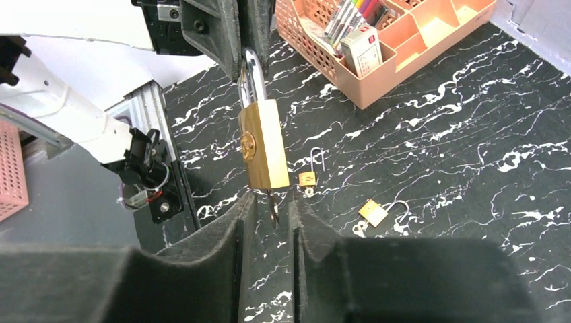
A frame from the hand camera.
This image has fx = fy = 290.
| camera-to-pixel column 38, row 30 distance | 0.277 metres |
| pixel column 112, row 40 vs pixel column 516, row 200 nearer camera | Pixel column 112, row 40 |
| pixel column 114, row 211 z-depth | 0.637 metres |
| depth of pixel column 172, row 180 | 0.621 metres |
